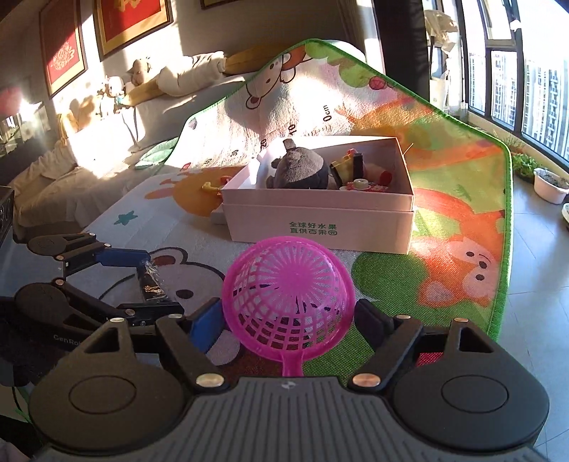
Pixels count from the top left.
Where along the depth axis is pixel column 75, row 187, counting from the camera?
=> 1.074 m
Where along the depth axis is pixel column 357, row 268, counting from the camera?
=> 0.252 m
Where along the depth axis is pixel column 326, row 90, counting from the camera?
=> 0.596 m
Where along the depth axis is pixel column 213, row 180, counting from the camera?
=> 0.481 m
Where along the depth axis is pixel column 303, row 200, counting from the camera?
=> 0.252 m
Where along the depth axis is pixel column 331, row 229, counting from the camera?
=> 0.261 m
